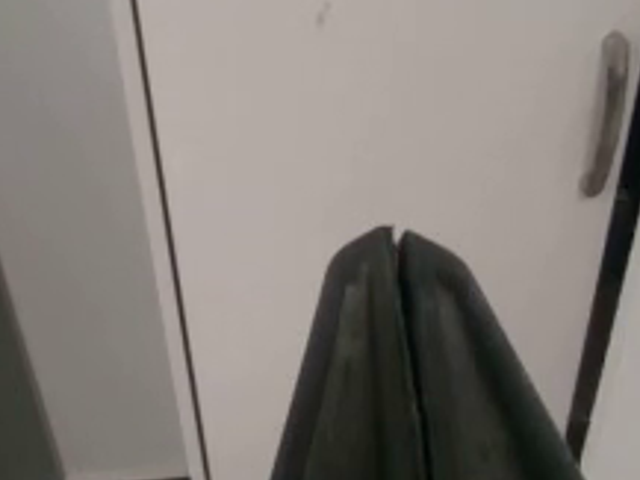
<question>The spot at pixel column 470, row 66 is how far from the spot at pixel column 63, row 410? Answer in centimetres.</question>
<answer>61.8 centimetres</answer>
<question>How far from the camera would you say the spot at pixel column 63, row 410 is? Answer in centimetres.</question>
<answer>93.0 centimetres</answer>
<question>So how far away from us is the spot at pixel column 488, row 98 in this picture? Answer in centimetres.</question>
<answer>47.4 centimetres</answer>
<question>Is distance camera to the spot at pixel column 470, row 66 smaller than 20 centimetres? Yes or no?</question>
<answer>no</answer>
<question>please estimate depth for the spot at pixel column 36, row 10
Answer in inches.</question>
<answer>27.4 inches</answer>
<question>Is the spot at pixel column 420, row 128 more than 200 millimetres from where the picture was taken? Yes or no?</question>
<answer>yes</answer>
